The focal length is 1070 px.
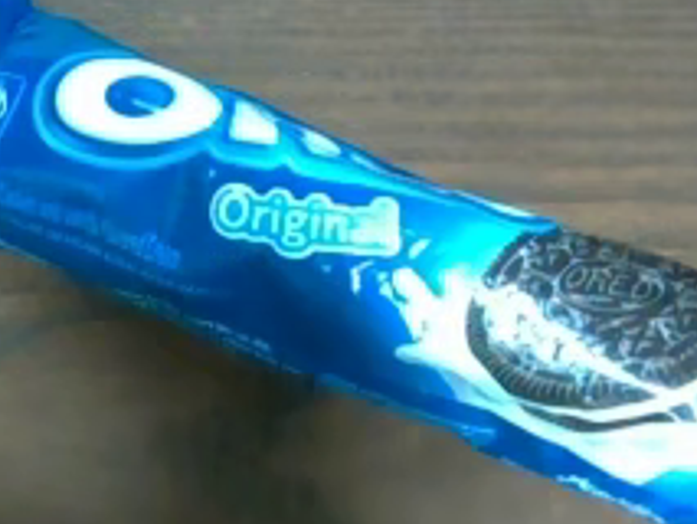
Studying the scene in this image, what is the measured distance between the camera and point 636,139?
250 mm

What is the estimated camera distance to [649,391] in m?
0.180

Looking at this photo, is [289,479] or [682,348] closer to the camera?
[682,348]

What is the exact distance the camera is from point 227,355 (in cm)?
21.1

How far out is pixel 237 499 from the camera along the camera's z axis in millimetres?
199

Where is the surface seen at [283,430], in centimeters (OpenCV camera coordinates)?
(-1.3, 3.3, 20.7)

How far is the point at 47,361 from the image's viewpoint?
203mm

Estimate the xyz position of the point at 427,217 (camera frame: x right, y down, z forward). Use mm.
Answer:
(12, -7, 184)

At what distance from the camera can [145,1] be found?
0.803 ft

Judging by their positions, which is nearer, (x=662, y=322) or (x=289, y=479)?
(x=662, y=322)

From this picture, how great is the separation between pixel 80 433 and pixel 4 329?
27 mm

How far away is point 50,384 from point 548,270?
0.307 ft

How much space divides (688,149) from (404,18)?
0.068m

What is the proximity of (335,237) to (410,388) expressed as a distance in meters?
0.028

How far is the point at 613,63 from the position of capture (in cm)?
25.8

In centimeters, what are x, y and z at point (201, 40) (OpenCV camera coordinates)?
(-3.4, -5.0, 24.2)

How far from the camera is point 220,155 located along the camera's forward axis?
18.3 cm

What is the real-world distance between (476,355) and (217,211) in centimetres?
4.8

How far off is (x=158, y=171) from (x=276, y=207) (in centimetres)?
2.1

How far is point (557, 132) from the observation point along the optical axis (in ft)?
0.814
